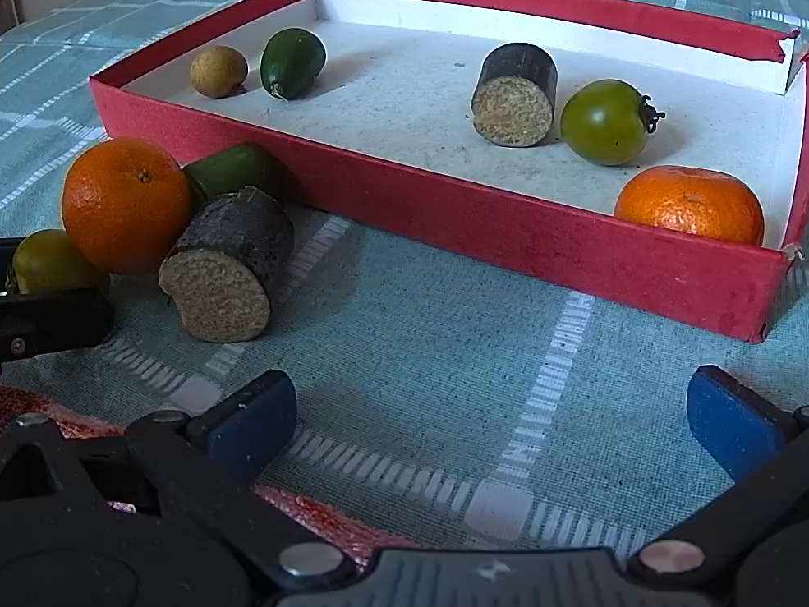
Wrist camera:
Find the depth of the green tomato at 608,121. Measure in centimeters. 22.7
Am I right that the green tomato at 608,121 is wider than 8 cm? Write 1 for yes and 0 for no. 0
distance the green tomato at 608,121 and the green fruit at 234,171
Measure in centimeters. 13.6
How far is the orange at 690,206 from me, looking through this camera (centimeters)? 16.7
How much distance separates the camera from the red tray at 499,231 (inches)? 7.2
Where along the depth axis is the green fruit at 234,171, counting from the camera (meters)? 0.192
